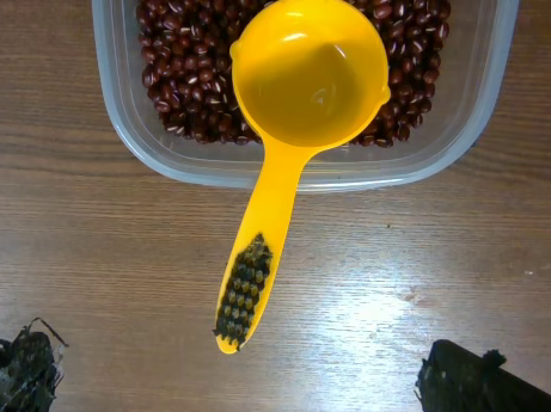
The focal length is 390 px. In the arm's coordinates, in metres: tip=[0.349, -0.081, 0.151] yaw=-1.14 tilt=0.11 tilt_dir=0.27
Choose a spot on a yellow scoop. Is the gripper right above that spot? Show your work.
Yellow scoop: at (308, 55)
Spot straight below the gripper: (240, 244)
Offset right in the image ≈ 0.028 m
Offset up in the image ≈ 0.075 m
Image right, in the arm's axes = (cos(yaw), sin(yaw)) = (cos(-1.14), sin(-1.14)) = (0.418, -0.909)
Image up, in the arm's axes = (-sin(yaw), cos(yaw)) = (0.909, 0.418)
Move = offset right × image right + offset up × image up = 0.028 × (0.418, -0.909) + 0.075 × (0.909, 0.418) = (0.080, 0.006) m
Target = tip + move = (0.349, -0.081) + (0.080, 0.006) = (0.429, -0.075) m
Length of the move = √(0.080² + 0.006²) = 0.080 m
Lined up (within 0.02 m)? 0.080 ≥ 0.02, so no
